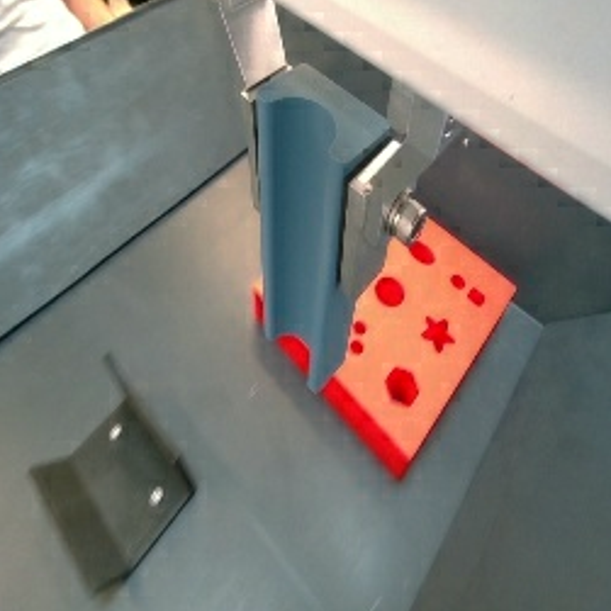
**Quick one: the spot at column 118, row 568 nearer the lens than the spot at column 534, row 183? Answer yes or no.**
yes

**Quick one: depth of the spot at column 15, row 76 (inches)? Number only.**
18.9

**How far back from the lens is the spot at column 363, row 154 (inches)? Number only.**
4.2

